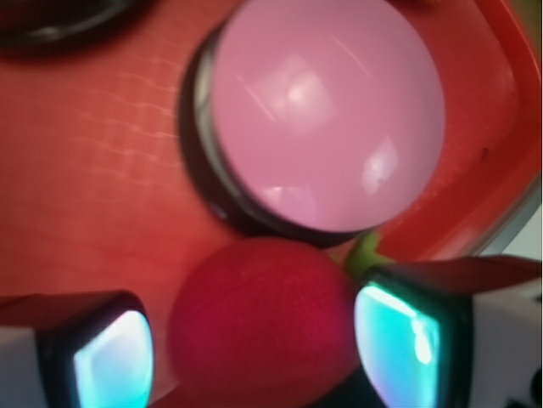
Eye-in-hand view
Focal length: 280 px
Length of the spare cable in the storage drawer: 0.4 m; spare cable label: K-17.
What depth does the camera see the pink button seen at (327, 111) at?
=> 73 mm
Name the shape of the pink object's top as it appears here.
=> Round and domed
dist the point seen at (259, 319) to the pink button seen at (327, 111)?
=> 54 mm
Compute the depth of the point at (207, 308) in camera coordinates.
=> 66 mm
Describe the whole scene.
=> A shiny pink dome on a dark base and a rounded red object sit close together on a red, tray-like surface with a raised edge. Two gripper fingers with glowing blue-green pads reach in from the bottom corners, on either side of the red object. Part of a dark object shows at the top left, and a pale surface is visible beyond the edge at the right.
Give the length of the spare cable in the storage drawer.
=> 0.4 m
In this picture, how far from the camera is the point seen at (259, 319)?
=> 63 mm
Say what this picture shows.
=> A close-up of a gripper's two fingers on either side of a rounded red object, next to a shiny pink dome on a red surface.
